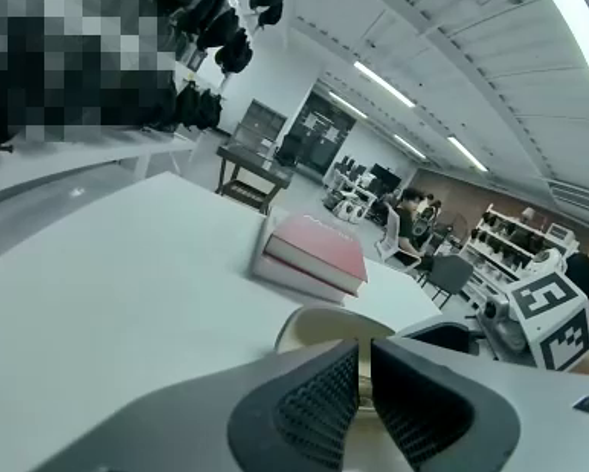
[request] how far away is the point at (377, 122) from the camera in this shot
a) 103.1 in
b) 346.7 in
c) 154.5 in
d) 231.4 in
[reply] c)
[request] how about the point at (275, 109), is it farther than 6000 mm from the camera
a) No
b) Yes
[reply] a)
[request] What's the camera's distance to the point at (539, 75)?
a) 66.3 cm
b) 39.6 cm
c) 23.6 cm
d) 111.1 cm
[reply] d)
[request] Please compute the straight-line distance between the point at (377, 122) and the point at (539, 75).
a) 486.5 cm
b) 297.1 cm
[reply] b)
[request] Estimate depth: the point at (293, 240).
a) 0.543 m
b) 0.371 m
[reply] b)
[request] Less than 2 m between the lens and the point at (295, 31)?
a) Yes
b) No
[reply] b)
